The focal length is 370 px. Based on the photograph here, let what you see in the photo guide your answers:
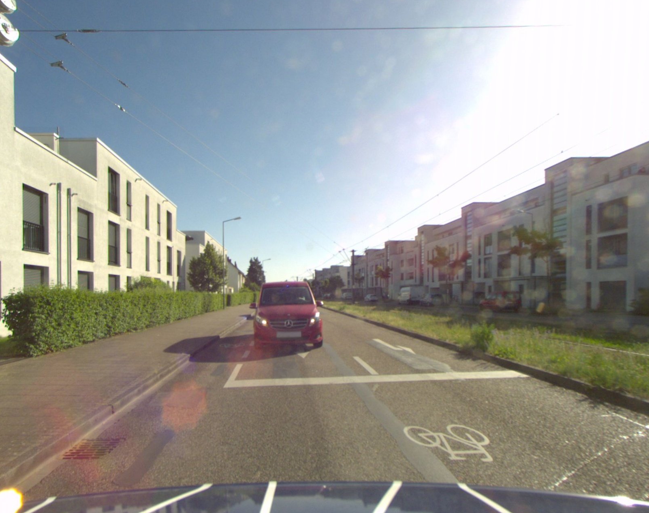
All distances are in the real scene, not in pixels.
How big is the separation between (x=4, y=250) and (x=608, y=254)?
1548 inches

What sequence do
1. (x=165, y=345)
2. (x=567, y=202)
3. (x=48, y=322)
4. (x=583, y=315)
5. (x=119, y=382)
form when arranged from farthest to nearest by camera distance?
(x=567, y=202), (x=583, y=315), (x=165, y=345), (x=48, y=322), (x=119, y=382)

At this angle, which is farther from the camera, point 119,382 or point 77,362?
point 77,362

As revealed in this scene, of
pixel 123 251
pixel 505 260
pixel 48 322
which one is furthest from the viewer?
pixel 505 260

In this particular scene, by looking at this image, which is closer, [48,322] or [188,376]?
[188,376]

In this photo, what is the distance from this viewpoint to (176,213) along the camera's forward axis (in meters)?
30.9

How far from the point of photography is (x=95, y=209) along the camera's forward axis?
55.5 ft

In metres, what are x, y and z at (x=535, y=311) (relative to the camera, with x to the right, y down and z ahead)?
(14.45, 4.05, 28.09)

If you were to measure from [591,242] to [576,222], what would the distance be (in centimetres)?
241

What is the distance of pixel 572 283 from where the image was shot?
35228 mm

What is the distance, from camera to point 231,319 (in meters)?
21.1

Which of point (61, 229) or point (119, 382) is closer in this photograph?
point (119, 382)

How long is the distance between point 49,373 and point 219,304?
82.2 feet

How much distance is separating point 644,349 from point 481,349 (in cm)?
556

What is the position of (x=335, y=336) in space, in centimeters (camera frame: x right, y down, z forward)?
(29, 300, 1374)

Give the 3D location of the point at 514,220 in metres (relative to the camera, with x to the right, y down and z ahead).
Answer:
(19.75, -3.52, 43.69)

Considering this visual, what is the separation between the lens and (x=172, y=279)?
1140 inches

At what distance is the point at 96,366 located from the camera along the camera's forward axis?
7121 mm

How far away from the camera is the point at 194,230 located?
43554 millimetres

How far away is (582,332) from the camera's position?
54.7 feet

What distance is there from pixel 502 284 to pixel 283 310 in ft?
118

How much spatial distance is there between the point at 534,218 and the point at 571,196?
4.77m

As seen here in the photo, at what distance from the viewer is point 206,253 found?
3560cm
